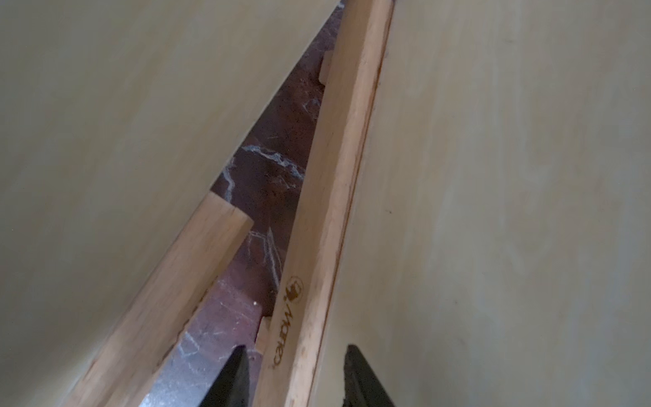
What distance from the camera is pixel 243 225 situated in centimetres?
10.8

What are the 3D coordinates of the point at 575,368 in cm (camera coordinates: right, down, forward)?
(6.0, 3.8, 7.5)

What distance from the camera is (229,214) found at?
0.344 feet

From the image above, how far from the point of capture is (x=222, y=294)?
0.15m

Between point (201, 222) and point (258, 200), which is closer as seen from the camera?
point (201, 222)

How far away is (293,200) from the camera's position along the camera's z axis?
0.17 meters

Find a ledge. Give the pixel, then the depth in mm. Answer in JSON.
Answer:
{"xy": [323, 212], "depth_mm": 120}

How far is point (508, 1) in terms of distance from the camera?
103mm

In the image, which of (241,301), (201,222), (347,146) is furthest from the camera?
(241,301)

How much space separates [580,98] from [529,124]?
0.01 metres

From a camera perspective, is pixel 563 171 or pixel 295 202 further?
pixel 295 202

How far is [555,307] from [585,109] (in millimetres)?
51

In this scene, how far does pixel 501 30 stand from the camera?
102mm

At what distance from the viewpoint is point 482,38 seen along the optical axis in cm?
10.6

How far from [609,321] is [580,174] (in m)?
0.03

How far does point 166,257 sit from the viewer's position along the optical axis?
97 mm

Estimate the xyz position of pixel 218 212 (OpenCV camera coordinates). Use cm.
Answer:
(-4.1, 0.3, 10.4)

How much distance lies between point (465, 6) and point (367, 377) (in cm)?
12.8
